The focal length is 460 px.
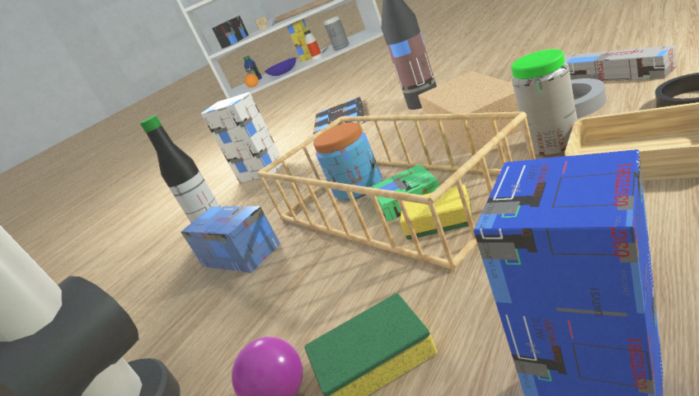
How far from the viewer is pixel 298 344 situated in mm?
511

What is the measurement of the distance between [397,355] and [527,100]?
1.286ft

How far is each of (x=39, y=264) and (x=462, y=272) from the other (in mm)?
1030

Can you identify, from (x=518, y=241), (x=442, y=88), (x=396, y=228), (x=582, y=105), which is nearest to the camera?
(x=518, y=241)

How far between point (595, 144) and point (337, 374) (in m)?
0.465

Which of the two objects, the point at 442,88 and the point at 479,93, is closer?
the point at 479,93

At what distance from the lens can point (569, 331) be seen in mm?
258

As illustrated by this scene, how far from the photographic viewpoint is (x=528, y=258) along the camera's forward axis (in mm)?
243

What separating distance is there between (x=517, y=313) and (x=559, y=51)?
0.460 meters

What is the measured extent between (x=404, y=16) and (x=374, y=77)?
0.487 m

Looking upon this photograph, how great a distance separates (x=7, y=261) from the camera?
40.9 cm

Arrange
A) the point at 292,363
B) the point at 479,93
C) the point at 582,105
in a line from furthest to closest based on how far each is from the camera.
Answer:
the point at 479,93 > the point at 582,105 > the point at 292,363

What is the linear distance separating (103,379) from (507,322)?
387 millimetres

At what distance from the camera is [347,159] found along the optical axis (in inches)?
28.57

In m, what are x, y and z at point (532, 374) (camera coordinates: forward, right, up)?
(0.293, 0.116, -0.111)

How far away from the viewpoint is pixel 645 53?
73.8 cm

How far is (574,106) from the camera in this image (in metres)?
0.624

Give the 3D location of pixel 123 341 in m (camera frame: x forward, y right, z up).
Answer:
(0.459, -0.224, -0.142)

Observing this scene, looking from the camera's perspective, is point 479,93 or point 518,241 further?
point 479,93

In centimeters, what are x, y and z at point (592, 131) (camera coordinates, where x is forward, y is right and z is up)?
(63.0, 33.0, 9.0)

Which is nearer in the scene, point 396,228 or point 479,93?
point 396,228

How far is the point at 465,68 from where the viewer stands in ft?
3.820

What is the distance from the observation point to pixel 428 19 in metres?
1.964
